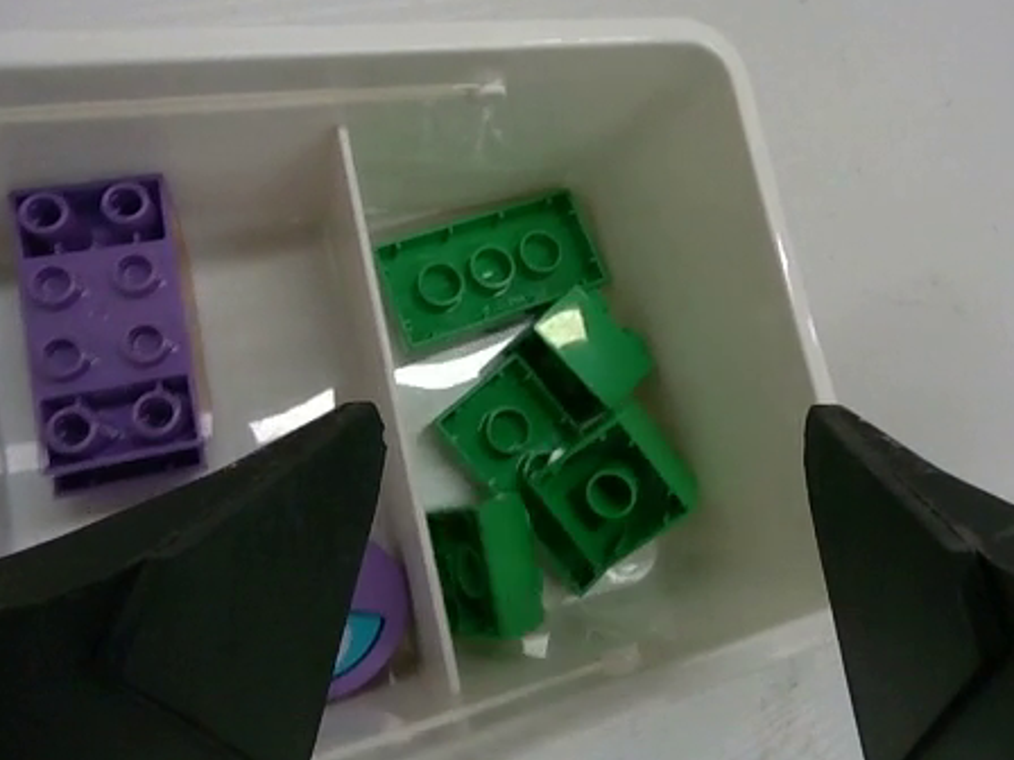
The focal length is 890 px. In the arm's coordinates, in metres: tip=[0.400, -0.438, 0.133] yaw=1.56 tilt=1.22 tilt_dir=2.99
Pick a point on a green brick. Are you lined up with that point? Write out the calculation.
Green brick: at (460, 279)
Spot straight below the gripper: (484, 491)
Gap right in the image ~ -0.010 m
Gap up in the image ~ 0.060 m
Image right, in the arm's axes = (cos(yaw), sin(yaw)) = (cos(1.56), sin(1.56)) = (0.011, 1.000)
Image up, in the arm's axes = (-sin(yaw), cos(yaw)) = (-1.000, 0.011)
Move = gap right * image right + gap up * image up = -0.010 * (0.011, 1.000) + 0.060 * (-1.000, 0.011) = (-0.060, -0.009) m
Goal = tip + move = (0.400, -0.438) + (-0.060, -0.009) = (0.340, -0.447) m
Length of the move = sqrt((-0.060)**2 + (-0.009)**2) = 0.061 m
Lined up (within 0.02 m)? 0.061 >= 0.02, so no
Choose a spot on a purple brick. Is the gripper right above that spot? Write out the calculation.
Purple brick: at (107, 335)
Spot straight below the gripper: (484, 491)
Gap right in the image ~ -0.089 m
Gap up in the image ~ 0.027 m
Image right, in the arm's axes = (cos(yaw), sin(yaw)) = (cos(1.56), sin(1.56)) = (0.011, 1.000)
Image up, in the arm's axes = (-sin(yaw), cos(yaw)) = (-1.000, 0.011)
Move = gap right * image right + gap up * image up = -0.089 * (0.011, 1.000) + 0.027 * (-1.000, 0.011) = (-0.028, -0.089) m
Goal = tip + move = (0.400, -0.438) + (-0.028, -0.089) = (0.372, -0.527) m
Length of the move = sqrt((-0.028)**2 + (-0.089)**2) = 0.093 m
Lined up (within 0.02 m)? 0.093 >= 0.02, so no
